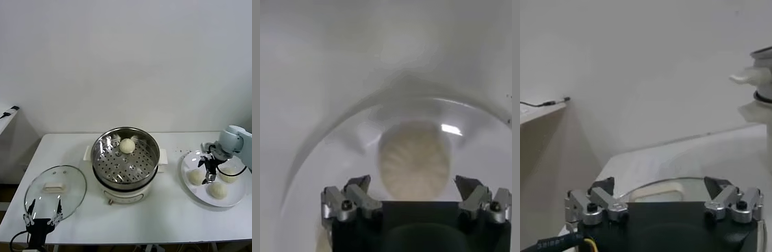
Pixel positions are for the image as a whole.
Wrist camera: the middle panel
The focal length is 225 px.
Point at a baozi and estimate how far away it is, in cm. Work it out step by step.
Location: (414, 161)
Edge pixels: (378, 160), (450, 160)
Span in pixels = 450 − 378 = 72 px
Physical span ≈ 8.5 cm
Distance = focal length × physical span ÷ span in pixels = 225 × 8.5 ÷ 72 = 26.6 cm
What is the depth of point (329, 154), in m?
0.250
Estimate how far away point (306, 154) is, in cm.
25.9
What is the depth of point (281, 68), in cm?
26.3
